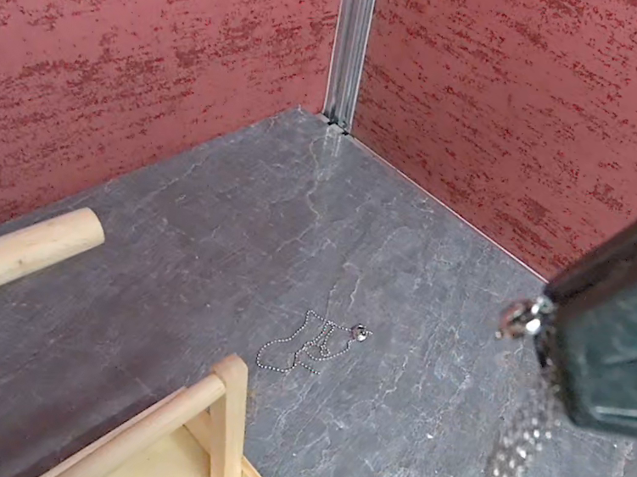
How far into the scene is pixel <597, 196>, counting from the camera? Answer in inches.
Pixel <597, 196> sits about 25.6 in away.

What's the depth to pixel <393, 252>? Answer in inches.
Roughly 26.6 in from the viewpoint.

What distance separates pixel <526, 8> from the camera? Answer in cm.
Approximately 63.4 cm.

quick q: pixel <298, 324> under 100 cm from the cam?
yep

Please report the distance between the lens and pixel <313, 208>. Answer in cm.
Roughly 70.9 cm.

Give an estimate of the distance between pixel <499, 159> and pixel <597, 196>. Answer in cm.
It's about 13.9 cm.

